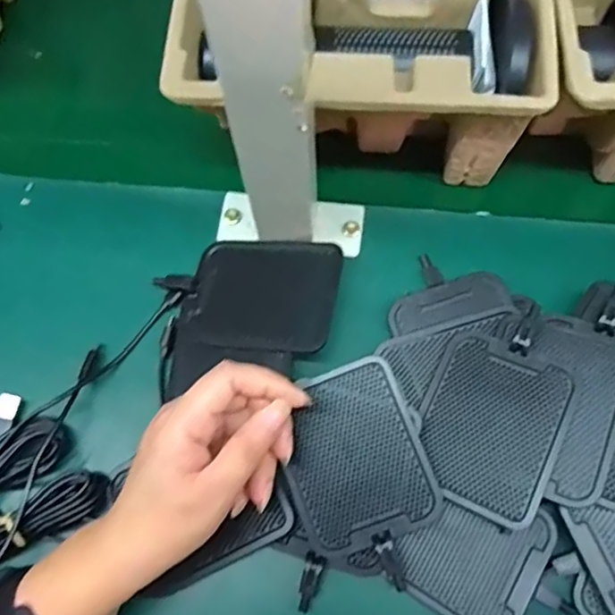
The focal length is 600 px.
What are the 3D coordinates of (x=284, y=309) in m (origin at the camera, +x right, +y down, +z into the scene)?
(-0.014, 0.001, 0.378)

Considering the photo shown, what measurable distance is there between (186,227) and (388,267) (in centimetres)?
16.1

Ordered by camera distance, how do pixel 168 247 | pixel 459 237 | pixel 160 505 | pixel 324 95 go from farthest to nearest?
pixel 168 247 → pixel 459 237 → pixel 324 95 → pixel 160 505

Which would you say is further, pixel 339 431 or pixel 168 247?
pixel 168 247

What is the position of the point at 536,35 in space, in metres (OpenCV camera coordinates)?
(0.134, -0.159, 0.349)

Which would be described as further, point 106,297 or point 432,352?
point 106,297

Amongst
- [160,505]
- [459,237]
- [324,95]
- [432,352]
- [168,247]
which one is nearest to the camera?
[160,505]

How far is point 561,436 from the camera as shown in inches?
13.27

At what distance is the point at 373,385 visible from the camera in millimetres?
350

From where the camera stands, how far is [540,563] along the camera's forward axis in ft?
1.097

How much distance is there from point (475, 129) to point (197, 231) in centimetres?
21.7

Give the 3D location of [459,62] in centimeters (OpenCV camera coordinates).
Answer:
(8.7, -14.0, 34.2)

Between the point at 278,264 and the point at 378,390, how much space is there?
0.109m

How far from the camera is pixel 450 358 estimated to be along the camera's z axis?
372mm

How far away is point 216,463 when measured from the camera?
29.6cm

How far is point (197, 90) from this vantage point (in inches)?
13.58

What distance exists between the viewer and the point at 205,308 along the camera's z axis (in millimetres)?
392

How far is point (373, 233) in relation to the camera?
418 millimetres

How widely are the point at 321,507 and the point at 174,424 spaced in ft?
0.349

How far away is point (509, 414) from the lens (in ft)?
1.152

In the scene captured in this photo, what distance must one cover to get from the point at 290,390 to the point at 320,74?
0.590ft

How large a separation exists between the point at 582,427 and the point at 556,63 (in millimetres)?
207

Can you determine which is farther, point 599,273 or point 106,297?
point 106,297
